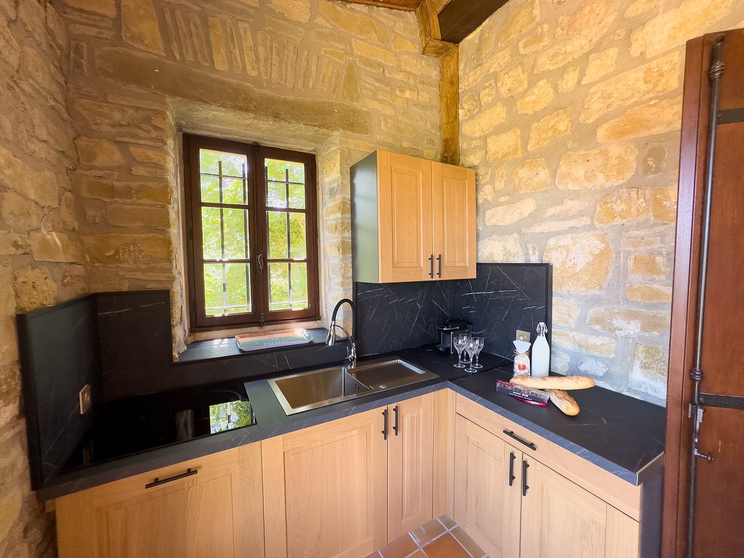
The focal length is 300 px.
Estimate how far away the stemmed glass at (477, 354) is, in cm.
172.5
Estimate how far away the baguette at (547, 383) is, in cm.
137.0
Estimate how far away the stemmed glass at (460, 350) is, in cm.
176.1
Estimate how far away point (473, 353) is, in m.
1.72
